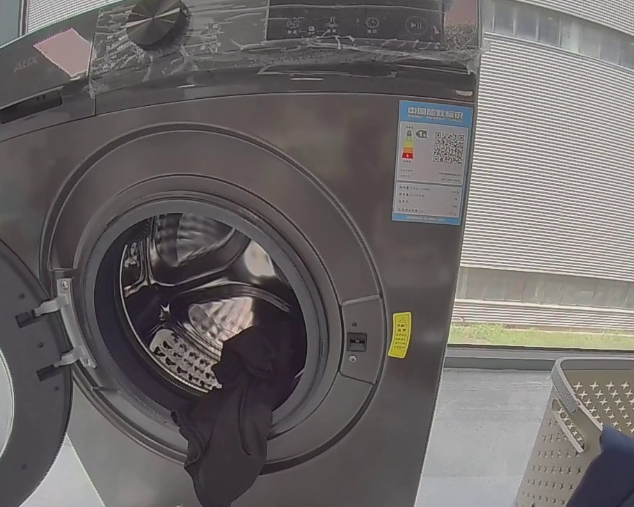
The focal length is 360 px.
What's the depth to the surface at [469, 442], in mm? It's about 794 millimeters away.
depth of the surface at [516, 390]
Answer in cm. 101.0 centimeters.
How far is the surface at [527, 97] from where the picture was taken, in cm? Estimated at 99.5 centimeters.
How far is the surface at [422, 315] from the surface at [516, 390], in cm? I get 92.2 centimeters.
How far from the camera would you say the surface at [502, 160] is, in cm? Somewhere near 105.4 centimeters.
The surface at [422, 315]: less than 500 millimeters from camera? Yes.
